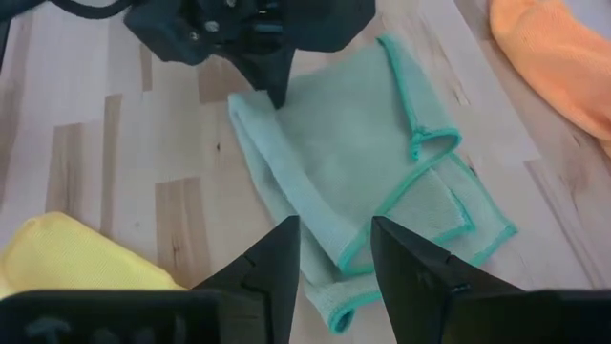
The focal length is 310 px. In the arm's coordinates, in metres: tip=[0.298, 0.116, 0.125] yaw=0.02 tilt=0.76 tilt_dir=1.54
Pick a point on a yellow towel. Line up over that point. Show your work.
Yellow towel: at (58, 256)
Where the gripper would land: (312, 267)
Offset right in the image ≈ -0.192 m
Offset up in the image ≈ 0.006 m
Image right, in the arm's axes = (cos(yaw), sin(yaw)) = (cos(0.02), sin(0.02)) = (1.000, 0.020)
Image up, in the arm's axes = (-sin(yaw), cos(yaw)) = (-0.020, 1.000)
Move = offset right × image right + offset up × image up = -0.192 × (1.000, 0.020) + 0.006 × (-0.020, 1.000) = (-0.192, 0.002) m
New position = tip + move = (0.298, 0.116) + (-0.192, 0.002) = (0.106, 0.118) m
Length of the move = √((-0.192)² + 0.002²) = 0.192 m
Lined up before moving (within 0.02 m)? 0.192 ≥ 0.02, so no
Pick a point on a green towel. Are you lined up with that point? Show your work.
Green towel: at (353, 161)
Where the gripper would land: (312, 267)
Offset right in the image ≈ 0.037 m
Offset up in the image ≈ 0.091 m
Image right, in the arm's axes = (cos(yaw), sin(yaw)) = (cos(0.02), sin(0.02)) = (1.000, 0.020)
Image up, in the arm's axes = (-sin(yaw), cos(yaw)) = (-0.020, 1.000)
Move = offset right × image right + offset up × image up = 0.037 × (1.000, 0.020) + 0.091 × (-0.020, 1.000) = (0.035, 0.092) m
New position = tip + move = (0.298, 0.116) + (0.035, 0.092) = (0.333, 0.208) m
Length of the move = √(0.035² + 0.092²) = 0.098 m
Lined up (within 0.02 m)? 0.098 ≥ 0.02, so no
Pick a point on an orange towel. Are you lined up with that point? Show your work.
Orange towel: at (557, 52)
Where the gripper would land: (312, 267)
Offset right in the image ≈ 0.238 m
Offset up in the image ≈ 0.202 m
Image right, in the arm's axes = (cos(yaw), sin(yaw)) = (cos(0.02), sin(0.02)) = (1.000, 0.020)
Image up, in the arm's axes = (-sin(yaw), cos(yaw)) = (-0.020, 1.000)
Move = offset right × image right + offset up × image up = 0.238 × (1.000, 0.020) + 0.202 × (-0.020, 1.000) = (0.234, 0.207) m
New position = tip + move = (0.298, 0.116) + (0.234, 0.207) = (0.532, 0.323) m
Length of the move = √(0.234² + 0.207²) = 0.312 m
Lined up (within 0.02 m)? 0.312 ≥ 0.02, so no
